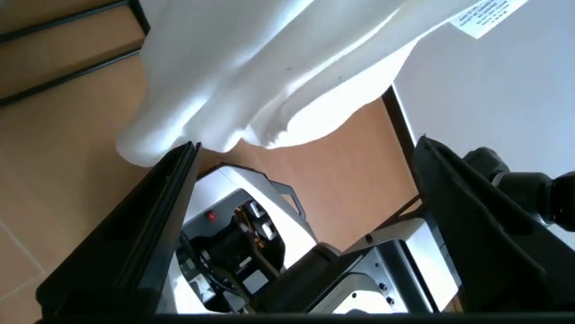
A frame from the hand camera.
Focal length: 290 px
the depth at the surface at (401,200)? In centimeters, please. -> About 169.4 cm
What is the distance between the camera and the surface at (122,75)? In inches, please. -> About 40.6 in
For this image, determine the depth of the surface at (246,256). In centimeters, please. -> About 98.0 cm
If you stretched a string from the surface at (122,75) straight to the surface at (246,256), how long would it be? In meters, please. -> About 0.764 m
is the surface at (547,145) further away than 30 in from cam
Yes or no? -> Yes
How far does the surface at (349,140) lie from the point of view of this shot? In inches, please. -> About 59.5 in
